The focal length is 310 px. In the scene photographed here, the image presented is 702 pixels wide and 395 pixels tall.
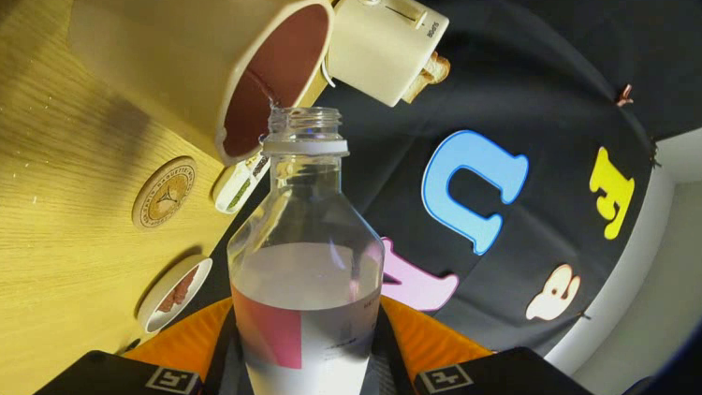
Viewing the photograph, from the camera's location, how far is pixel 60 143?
111 mm

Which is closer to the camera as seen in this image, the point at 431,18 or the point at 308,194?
the point at 308,194

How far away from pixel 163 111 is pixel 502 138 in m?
0.894

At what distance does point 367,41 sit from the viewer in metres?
0.387

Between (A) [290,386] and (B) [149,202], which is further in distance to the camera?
(B) [149,202]

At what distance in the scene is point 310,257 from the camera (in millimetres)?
98

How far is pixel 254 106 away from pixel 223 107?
57 mm

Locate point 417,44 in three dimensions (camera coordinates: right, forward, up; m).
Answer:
(0.101, 0.373, 0.240)

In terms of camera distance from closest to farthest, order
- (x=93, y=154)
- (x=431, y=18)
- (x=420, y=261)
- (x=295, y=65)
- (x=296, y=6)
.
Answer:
1. (x=296, y=6)
2. (x=295, y=65)
3. (x=93, y=154)
4. (x=431, y=18)
5. (x=420, y=261)

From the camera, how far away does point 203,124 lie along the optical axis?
2.89 inches

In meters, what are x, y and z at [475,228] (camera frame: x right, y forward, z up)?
(0.340, 0.784, -0.102)

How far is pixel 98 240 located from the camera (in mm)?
181

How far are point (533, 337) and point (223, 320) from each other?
1.134 metres

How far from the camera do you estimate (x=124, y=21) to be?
6.3 centimetres

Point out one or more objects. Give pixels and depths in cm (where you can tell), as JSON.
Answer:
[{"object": "printed emblem", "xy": [165, 193], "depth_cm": 24.4}, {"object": "small cream box-shaped appliance", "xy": [387, 42], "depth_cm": 37.9}, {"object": "light wooden table", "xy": [13, 195]}]

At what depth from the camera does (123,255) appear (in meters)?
0.227

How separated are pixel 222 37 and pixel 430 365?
12.7 cm

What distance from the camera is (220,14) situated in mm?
62
